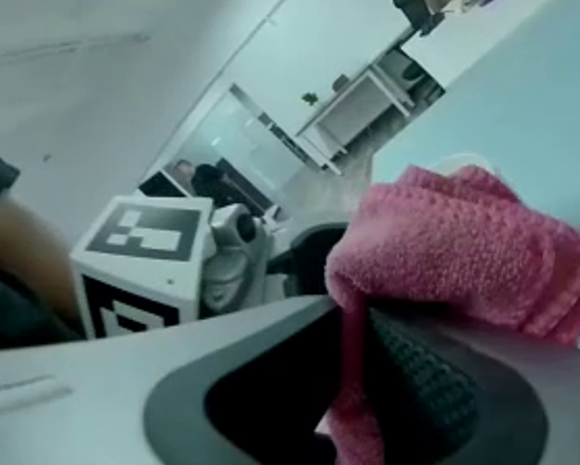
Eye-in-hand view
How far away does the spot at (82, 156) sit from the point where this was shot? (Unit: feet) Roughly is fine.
14 ft from the camera.
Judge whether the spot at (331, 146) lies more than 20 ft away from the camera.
No
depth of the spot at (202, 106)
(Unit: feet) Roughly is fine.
Somewhere near 16 ft.
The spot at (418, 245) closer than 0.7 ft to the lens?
Yes
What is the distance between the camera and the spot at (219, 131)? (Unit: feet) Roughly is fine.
Around 16 ft.
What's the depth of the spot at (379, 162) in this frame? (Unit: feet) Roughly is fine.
Looks like 2 ft.
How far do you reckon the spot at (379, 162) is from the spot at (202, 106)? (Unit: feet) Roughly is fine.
It's about 16 ft.
